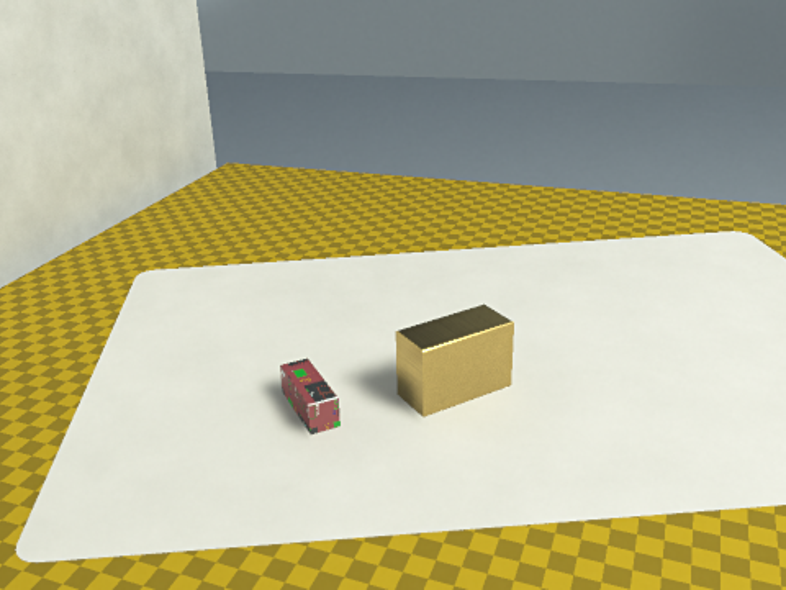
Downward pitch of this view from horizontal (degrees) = 26
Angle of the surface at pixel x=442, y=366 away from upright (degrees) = 0
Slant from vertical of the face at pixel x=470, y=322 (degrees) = 90
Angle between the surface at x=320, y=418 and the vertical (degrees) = 0
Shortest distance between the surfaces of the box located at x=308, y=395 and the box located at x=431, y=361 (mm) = 53
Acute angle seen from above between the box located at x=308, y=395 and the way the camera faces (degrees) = 25
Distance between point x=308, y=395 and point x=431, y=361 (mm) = 88
